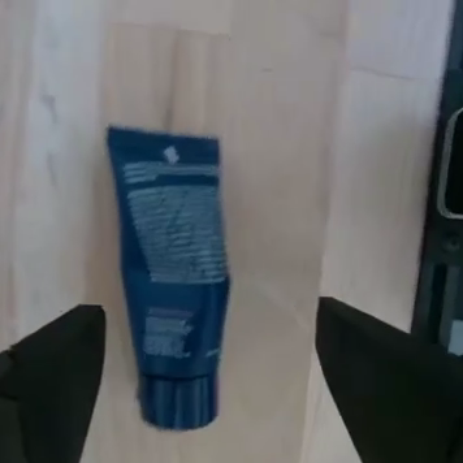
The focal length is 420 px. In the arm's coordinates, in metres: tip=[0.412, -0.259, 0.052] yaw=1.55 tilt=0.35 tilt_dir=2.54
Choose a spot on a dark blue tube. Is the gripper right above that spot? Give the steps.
Dark blue tube: at (167, 262)
Going straight down, the gripper lands at: (184, 293)
Gap right in the picture ~ -0.005 m
Gap up in the picture ~ 0.010 m
Picture right, in the arm's axes = (cos(yaw), sin(yaw)) = (cos(1.55), sin(1.55)) = (0.021, 1.000)
Picture up, in the arm's axes = (-sin(yaw), cos(yaw)) = (-1.000, 0.021)
Move = gap right * picture right + gap up * picture up = -0.005 * (0.021, 1.000) + 0.010 * (-1.000, 0.021) = (-0.010, -0.005) m
Goal = tip + move = (0.412, -0.259) + (-0.010, -0.005) = (0.402, -0.264) m
Distance to move = sqrt((-0.010)**2 + (-0.005)**2) = 0.011 m
Lined up (within 0.02 m)? 0.011 < 0.02, so yes
